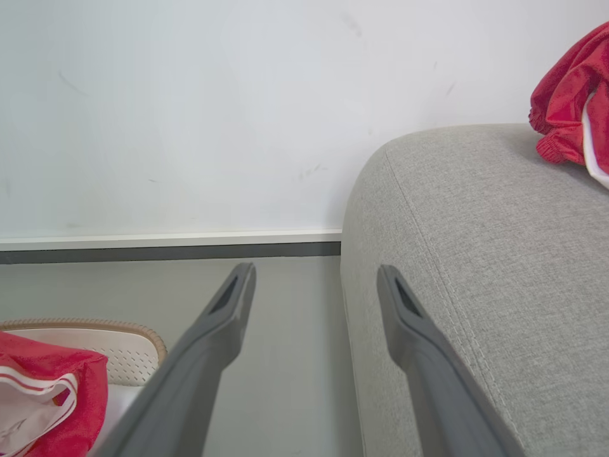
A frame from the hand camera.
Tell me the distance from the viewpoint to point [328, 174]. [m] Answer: Approx. 0.566 m.
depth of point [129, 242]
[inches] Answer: Approx. 25.2 in.
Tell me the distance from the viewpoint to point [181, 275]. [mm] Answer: Approx. 648 mm.
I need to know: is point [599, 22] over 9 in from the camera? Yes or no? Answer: Yes.
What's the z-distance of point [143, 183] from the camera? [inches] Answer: Approx. 22.6 in.
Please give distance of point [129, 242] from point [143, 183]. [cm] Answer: Approx. 14.4 cm.
